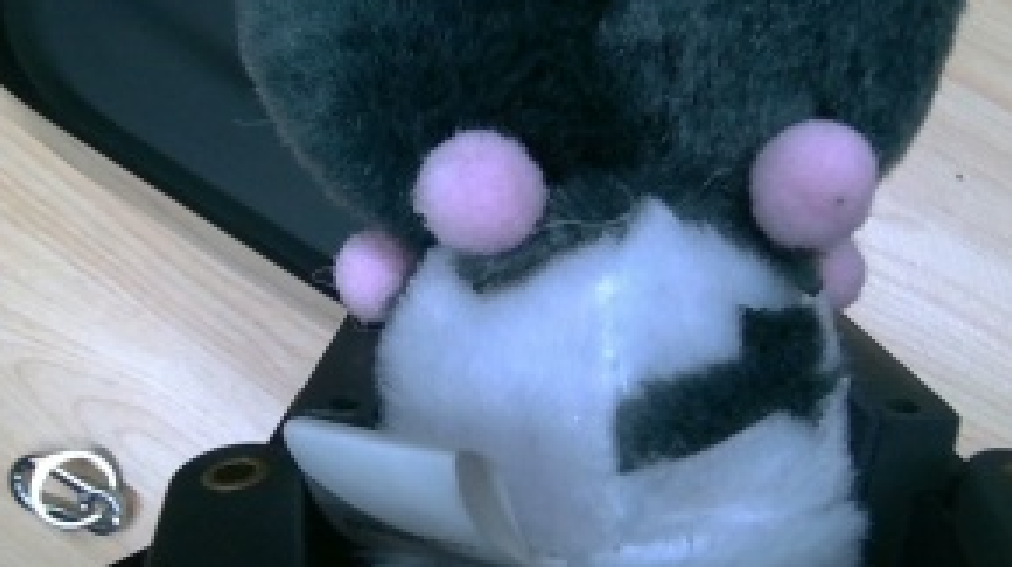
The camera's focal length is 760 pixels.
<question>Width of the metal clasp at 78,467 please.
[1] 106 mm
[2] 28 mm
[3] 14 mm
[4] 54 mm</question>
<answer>[2]</answer>
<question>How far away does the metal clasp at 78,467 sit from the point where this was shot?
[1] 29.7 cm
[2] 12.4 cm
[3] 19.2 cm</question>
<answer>[1]</answer>
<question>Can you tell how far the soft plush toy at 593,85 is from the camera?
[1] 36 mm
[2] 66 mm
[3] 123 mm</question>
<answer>[2]</answer>
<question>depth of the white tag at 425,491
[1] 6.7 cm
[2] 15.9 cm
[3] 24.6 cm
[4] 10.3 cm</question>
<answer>[1]</answer>
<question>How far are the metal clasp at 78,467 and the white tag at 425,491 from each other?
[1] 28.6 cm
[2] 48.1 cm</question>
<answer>[1]</answer>
